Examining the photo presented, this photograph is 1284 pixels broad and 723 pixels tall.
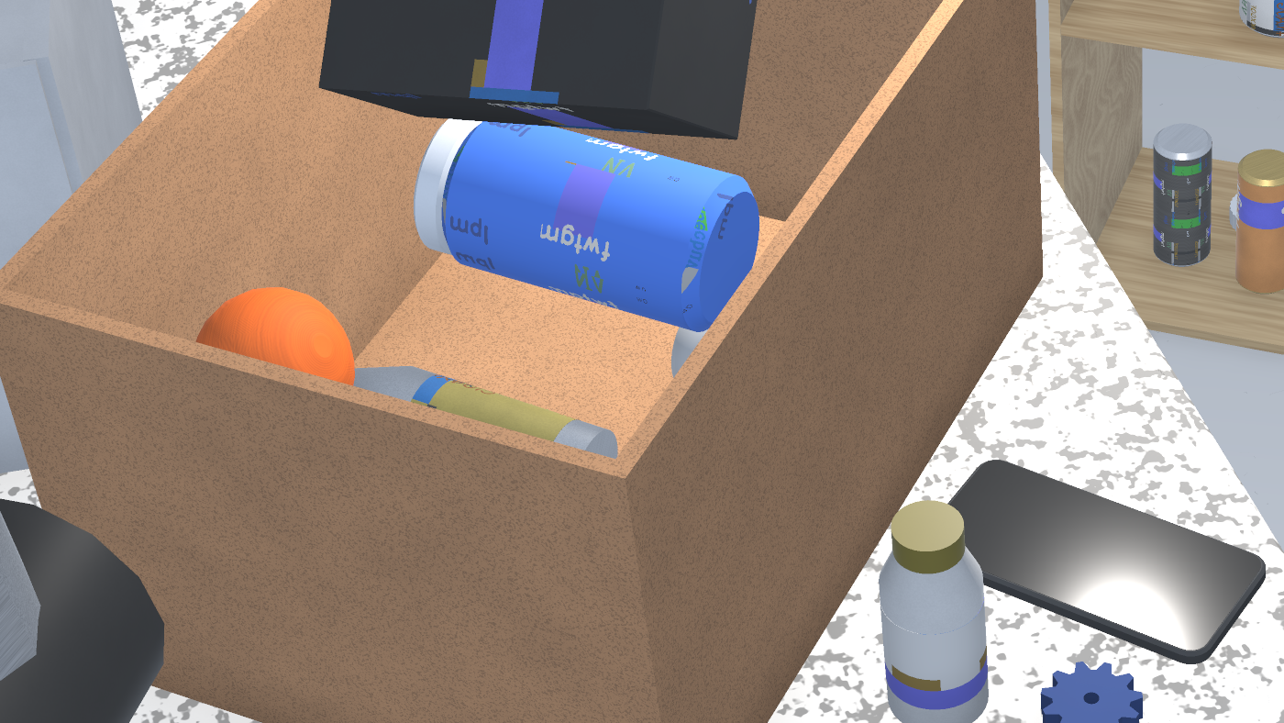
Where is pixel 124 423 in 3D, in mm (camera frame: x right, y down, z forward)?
(-212, 25, 1326)

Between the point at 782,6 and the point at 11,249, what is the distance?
1.253 ft

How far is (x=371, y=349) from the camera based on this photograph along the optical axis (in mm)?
1603

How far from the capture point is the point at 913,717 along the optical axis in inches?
54.27

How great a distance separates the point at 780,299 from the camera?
1.29 metres

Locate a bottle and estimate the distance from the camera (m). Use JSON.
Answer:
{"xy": [933, 618], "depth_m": 1.333}

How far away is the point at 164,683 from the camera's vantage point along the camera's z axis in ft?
4.73

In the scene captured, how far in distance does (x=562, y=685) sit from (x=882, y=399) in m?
0.22

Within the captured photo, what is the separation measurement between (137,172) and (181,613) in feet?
0.63

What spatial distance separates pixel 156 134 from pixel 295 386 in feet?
0.62

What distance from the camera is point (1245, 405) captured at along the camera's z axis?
288.5 centimetres

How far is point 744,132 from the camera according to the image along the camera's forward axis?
161.7 centimetres

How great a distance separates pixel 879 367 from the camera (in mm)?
1415

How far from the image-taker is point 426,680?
1.34 m

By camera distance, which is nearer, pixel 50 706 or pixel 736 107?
pixel 50 706

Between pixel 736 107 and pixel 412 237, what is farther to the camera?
pixel 412 237

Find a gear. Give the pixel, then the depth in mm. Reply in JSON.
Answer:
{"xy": [1091, 697], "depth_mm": 1373}

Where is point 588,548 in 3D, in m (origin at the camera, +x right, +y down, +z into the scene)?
(-0.020, 0.071, 1.234)
